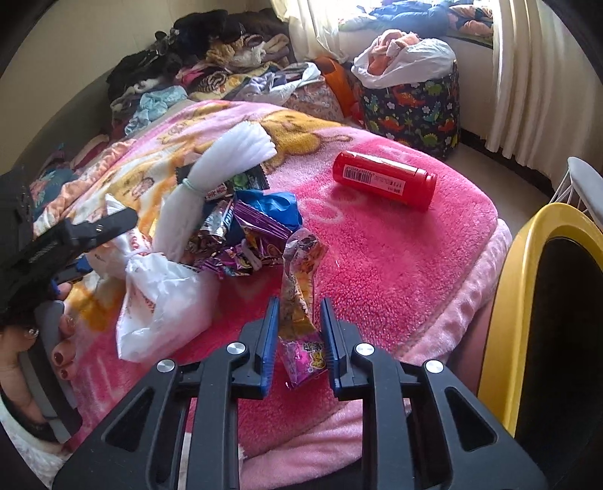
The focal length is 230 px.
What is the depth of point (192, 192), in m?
0.159
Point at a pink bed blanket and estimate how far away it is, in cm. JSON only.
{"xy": [396, 264], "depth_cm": 15.2}
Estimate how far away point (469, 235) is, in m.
0.157
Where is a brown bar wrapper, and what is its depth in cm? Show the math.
Position in the image: (304, 252)
Edge pixels: (293, 339), (308, 230)
Apparent size = √((308 − 293)² + (339 − 230)²) = 110 px
Real size ≈ 6.0 cm
Depth = focal length × real size ÷ apparent size = 230 × 6.0 ÷ 110 = 12.5 cm
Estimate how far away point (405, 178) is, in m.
0.164
